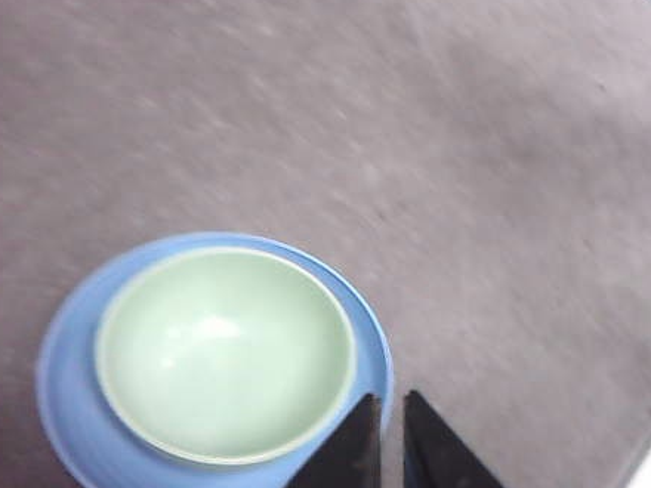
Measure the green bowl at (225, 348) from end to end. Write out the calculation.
True span ≈ 14.4 cm
Edges: (95, 355), (354, 355)
Span in pixels = 354 - 95 = 259 px
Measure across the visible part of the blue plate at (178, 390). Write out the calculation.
True span ≈ 20.5 cm
Edges: (67, 467), (341, 278)
Span in pixels = √((341 - 67)² + (467 - 278)²) = 333 px
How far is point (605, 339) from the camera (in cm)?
51.3
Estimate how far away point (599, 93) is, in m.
0.752
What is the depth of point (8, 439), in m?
0.367
